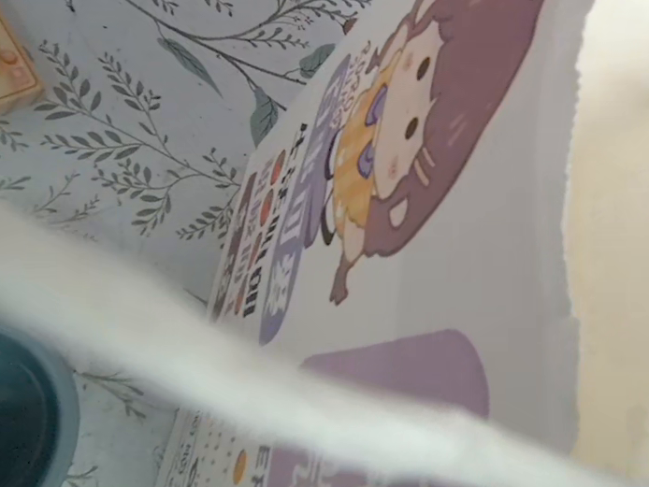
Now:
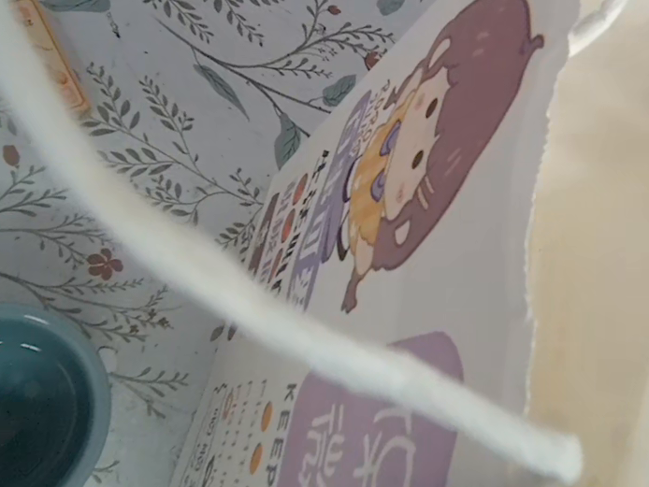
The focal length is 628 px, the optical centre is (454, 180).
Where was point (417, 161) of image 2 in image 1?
[411, 130]
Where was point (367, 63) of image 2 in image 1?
[345, 28]
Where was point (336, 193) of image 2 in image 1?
[317, 169]
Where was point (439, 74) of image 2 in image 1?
[429, 29]
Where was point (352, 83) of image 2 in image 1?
[330, 51]
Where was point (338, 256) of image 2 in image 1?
[324, 240]
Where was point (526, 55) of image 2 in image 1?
out of view
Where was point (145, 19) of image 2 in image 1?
out of view
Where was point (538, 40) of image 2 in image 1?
out of view
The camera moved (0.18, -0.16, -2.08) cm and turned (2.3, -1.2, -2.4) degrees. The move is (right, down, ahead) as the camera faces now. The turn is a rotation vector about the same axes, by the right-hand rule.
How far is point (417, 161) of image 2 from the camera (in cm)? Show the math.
Same point in image 1: (411, 130)
Lens distortion: small
With the camera's turn undone = (411, 130) rotated by (-2.3, 1.2, 2.4) degrees = (426, 154)
Disparity in x = 426 - 417 = 9 px, too small to triangulate
Estimated depth ≈ 15.7 cm
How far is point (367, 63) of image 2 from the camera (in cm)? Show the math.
Same point in image 1: (345, 28)
Lens distortion: small, but non-square pixels can throw off triangulation
Estimated depth ≈ 42.0 cm
